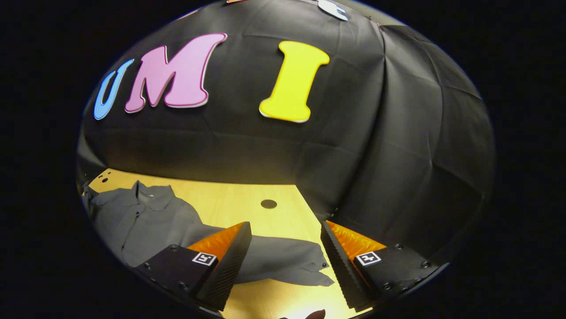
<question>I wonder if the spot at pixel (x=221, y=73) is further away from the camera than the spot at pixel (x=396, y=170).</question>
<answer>no</answer>
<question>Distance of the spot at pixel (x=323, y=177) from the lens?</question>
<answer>568 millimeters</answer>
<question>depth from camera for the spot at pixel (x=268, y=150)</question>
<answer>481 millimeters</answer>
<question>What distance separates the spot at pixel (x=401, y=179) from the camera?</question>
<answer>358 millimeters</answer>
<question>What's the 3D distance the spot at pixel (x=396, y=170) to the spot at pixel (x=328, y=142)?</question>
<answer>284 millimeters</answer>
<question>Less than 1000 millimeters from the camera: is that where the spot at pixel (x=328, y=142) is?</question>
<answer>yes</answer>
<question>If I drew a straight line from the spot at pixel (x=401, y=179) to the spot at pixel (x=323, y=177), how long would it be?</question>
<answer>314 millimeters</answer>
